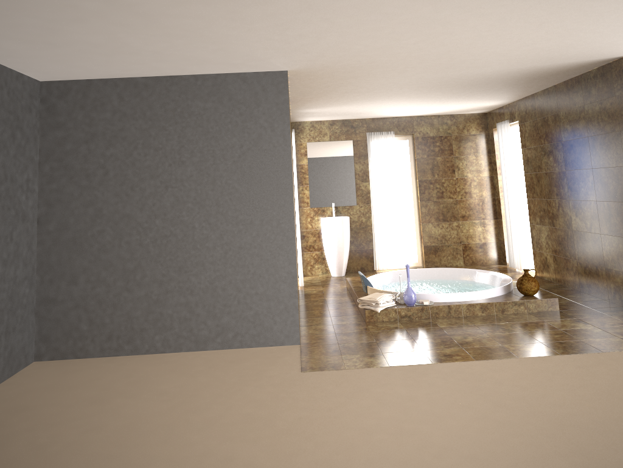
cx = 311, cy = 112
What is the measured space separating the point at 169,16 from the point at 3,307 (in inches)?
109

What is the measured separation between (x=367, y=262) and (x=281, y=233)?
13.5 ft

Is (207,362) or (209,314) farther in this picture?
(209,314)

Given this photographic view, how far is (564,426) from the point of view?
2.89 metres

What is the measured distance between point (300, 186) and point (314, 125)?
1.05m

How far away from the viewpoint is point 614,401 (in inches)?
125

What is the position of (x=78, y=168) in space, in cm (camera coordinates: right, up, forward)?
(-215, -51, 485)

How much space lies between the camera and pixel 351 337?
4832 millimetres

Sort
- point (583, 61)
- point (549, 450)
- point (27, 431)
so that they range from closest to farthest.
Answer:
point (549, 450), point (27, 431), point (583, 61)

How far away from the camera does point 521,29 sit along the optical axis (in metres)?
4.08

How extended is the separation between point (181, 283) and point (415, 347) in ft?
6.94

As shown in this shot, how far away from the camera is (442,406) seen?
10.6 ft

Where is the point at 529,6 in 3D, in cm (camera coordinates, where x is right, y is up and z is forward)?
(147, 72, 354)

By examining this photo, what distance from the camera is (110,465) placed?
108 inches

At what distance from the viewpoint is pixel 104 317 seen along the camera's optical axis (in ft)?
15.3

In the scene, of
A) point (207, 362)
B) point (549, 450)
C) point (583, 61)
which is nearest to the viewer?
point (549, 450)

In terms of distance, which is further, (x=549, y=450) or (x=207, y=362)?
(x=207, y=362)

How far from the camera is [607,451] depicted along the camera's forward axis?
8.57 feet

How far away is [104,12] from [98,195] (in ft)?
7.23

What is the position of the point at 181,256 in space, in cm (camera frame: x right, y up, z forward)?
(-118, -130, 477)

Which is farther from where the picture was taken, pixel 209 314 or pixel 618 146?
pixel 618 146

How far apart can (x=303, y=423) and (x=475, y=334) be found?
7.30 ft

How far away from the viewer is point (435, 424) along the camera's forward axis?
300cm
